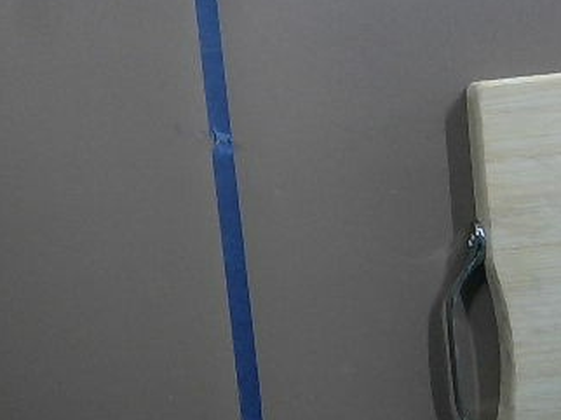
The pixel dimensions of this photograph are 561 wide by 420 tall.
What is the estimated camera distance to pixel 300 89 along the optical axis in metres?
0.363

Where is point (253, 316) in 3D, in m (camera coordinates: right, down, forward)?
(-0.013, 0.048, 0.373)

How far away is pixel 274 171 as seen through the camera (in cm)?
36.6

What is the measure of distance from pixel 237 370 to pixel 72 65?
6.20 inches

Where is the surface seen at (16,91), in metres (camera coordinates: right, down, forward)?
(-0.119, -0.053, 0.357)

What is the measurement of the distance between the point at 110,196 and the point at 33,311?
6.3cm

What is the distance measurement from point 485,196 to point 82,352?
0.193m

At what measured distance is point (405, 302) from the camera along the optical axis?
376 millimetres

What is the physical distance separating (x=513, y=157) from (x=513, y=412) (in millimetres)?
112

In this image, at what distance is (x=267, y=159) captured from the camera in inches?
14.39

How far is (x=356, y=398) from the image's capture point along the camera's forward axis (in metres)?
0.380

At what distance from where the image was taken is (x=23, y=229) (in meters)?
0.364

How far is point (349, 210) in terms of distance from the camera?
0.370m

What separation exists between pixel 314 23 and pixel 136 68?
0.082 m

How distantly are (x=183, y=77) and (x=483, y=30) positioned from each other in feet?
0.445

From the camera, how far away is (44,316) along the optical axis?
36.9 cm

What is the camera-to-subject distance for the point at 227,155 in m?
0.365

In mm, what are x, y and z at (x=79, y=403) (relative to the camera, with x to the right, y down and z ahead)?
(-92, 88, 374)
